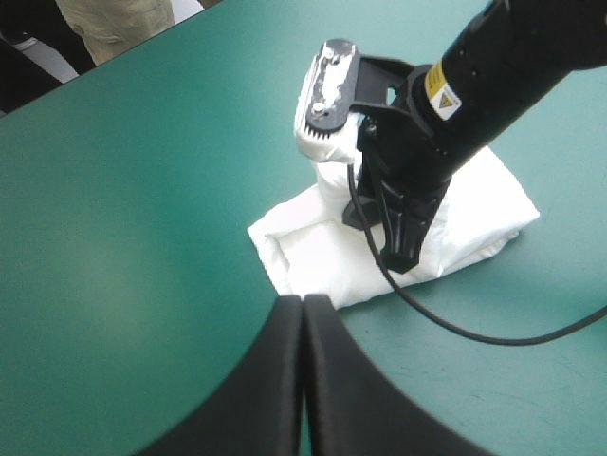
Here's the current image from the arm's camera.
Operator: Relative to the camera, is the surface at (445, 441) nearer than the surface at (426, 40)? Answer yes or no.
Robot: yes
Operator: Find the T-shirt. Give the pixel, then the depth in cm. It may not be in the frame, in which case answer 'N/A'.
Robot: (493, 203), 43.0 cm
Operator: Tell me if the surface at (111, 69) is nearer to the camera than 30 cm. Answer yes or no.
Robot: no
